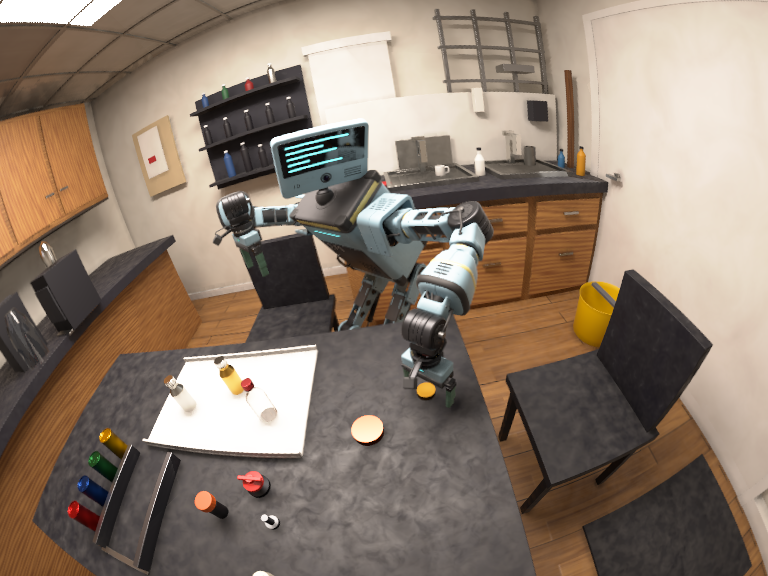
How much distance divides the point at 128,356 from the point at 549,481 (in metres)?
1.76

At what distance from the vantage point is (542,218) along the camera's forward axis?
1.79 m

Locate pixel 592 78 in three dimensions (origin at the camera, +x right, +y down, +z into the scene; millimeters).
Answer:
(1460, -1467, 1380)

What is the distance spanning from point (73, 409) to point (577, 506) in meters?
2.70

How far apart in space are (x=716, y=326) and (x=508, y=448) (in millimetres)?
1304

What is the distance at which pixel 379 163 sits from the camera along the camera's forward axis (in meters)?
2.28

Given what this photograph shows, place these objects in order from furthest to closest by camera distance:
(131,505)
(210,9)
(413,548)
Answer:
1. (210,9)
2. (131,505)
3. (413,548)

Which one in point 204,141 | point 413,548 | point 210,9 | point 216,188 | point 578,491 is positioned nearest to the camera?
point 413,548

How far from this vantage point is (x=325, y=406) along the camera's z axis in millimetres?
749

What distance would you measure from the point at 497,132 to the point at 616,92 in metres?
1.08

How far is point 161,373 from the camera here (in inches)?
36.25

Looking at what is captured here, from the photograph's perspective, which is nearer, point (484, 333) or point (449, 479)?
point (449, 479)

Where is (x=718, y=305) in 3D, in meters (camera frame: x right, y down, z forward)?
(1.686, 0.088, 0.830)

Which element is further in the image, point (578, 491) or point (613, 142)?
point (613, 142)

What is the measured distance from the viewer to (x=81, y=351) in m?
1.15

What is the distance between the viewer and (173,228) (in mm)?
2601

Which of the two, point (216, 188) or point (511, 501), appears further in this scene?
point (216, 188)

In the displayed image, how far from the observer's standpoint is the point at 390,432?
658 mm

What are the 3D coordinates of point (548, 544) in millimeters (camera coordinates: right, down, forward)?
(683, 1064, 788)

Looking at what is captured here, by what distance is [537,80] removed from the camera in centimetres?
202.6

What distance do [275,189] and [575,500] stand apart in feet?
10.03

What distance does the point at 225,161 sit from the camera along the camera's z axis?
83.86 inches

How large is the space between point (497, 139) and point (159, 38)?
9.972 ft
